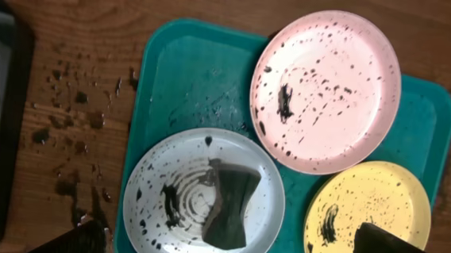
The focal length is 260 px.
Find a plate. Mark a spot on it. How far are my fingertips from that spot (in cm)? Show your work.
Where the fingertips would meet: at (227, 234), depth ≈ 9.5 cm
Plate: at (325, 86), depth ≈ 30.9 cm
Ahead = object depth - fingertip depth = 30.9 - 9.5 = 21.4 cm
Right of the fingertips ≈ 11.6 cm
Down from the fingertips ≈ -10.3 cm
Total distance = sqrt(ahead^2 + right^2 + down^2) = sqrt(21.4^2 + 11.6^2 + (-10.3)^2) = 26.4 cm
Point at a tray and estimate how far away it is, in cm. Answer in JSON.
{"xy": [202, 55], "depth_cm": 29.5}
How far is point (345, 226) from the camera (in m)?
0.349
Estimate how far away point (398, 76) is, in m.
0.301
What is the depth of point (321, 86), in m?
0.309
